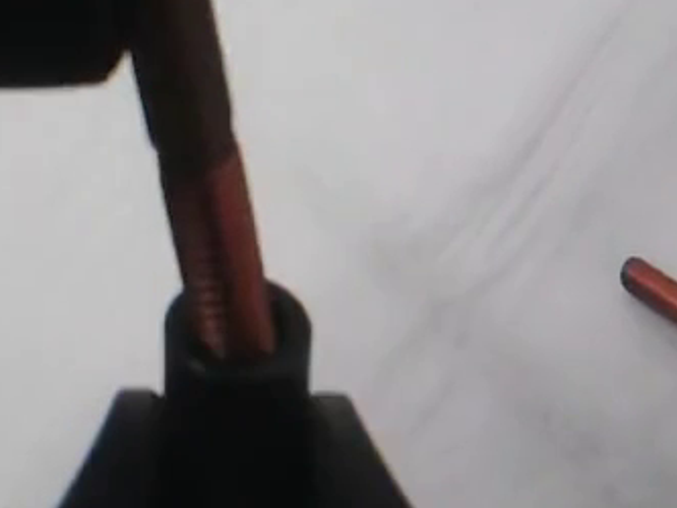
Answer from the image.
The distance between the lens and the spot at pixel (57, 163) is 17 in.
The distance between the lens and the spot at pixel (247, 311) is 4 in.
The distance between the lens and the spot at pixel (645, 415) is 10 in.
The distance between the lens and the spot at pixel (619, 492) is 10 in.
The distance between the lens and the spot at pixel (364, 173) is 13 in.
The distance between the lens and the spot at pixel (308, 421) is 4 in.
